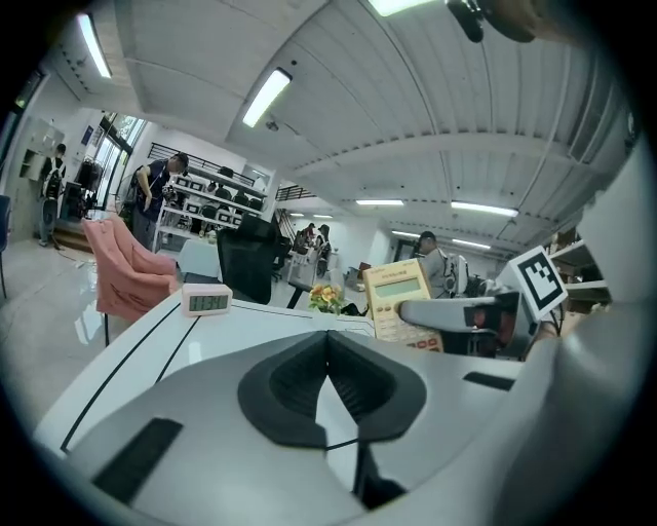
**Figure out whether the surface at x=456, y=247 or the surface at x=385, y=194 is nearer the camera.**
The surface at x=385, y=194.

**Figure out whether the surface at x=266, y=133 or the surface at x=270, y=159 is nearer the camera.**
The surface at x=266, y=133.

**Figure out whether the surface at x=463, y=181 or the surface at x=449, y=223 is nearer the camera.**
The surface at x=463, y=181.

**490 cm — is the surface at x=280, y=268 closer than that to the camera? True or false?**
True.

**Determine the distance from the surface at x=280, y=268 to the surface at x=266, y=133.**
About 283 cm.

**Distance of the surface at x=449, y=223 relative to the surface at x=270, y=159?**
About 540 cm.

